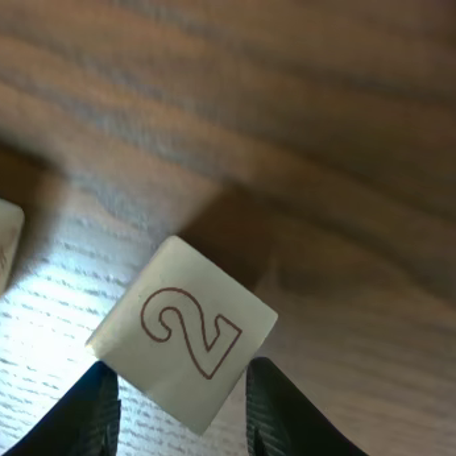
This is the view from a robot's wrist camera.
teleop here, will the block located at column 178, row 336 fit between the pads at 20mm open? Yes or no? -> No.
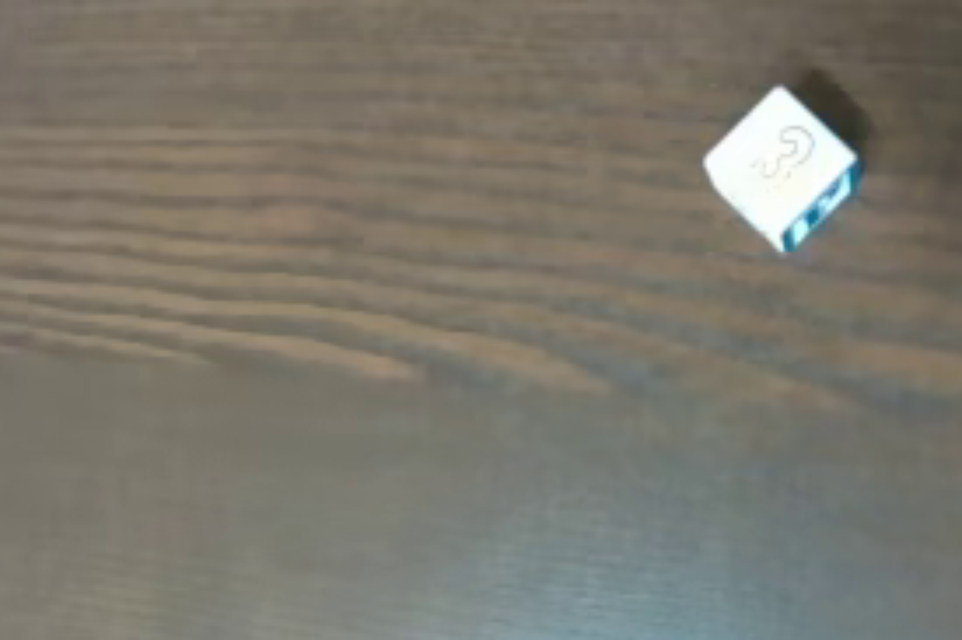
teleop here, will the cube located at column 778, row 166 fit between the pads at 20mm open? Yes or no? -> No.
